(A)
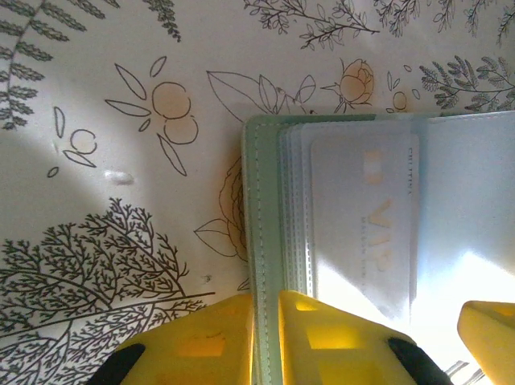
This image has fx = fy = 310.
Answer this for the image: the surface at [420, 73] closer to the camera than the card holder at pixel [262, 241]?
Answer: No.
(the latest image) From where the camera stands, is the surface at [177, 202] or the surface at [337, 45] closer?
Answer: surface at [177, 202]
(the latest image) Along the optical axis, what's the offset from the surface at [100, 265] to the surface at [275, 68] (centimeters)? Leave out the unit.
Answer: 2.1
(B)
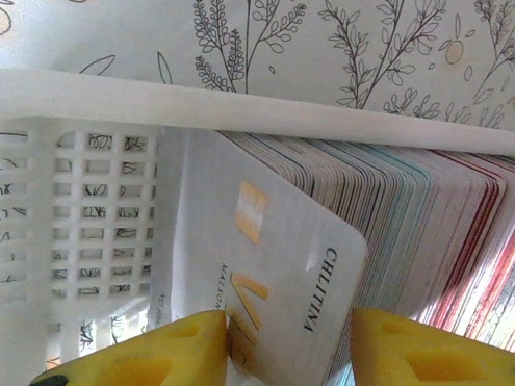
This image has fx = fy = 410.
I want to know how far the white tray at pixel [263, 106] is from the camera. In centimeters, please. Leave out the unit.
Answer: 8.5
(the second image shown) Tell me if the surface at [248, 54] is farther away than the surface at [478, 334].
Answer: No.
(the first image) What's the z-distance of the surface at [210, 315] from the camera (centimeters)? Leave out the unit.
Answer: 7.7
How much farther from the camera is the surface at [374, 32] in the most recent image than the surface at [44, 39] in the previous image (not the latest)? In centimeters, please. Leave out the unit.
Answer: 6.4
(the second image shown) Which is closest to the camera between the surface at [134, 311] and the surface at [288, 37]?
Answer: surface at [288, 37]
